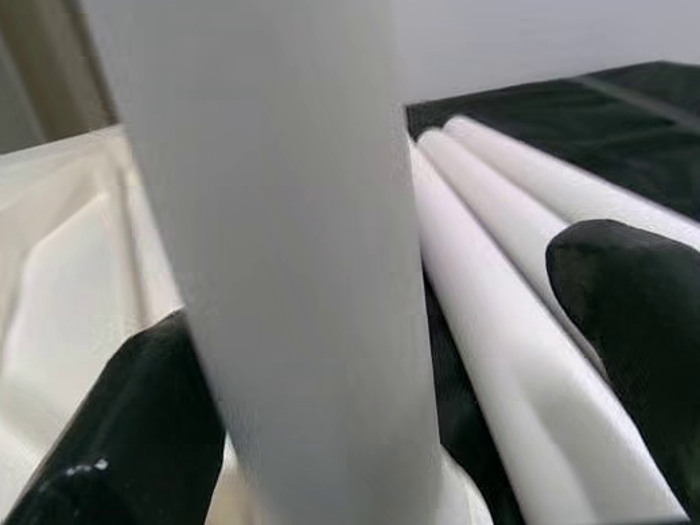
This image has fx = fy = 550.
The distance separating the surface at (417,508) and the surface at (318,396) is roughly 0.03m.
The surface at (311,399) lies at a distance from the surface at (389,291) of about 0.02m.
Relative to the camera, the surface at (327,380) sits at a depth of 0.07m.
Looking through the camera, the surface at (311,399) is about 0.07m away.
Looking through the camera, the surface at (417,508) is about 0.09m away.
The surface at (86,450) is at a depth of 0.06m.
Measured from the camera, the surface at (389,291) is 0.07m away.
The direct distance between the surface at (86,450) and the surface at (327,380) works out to 0.03m.
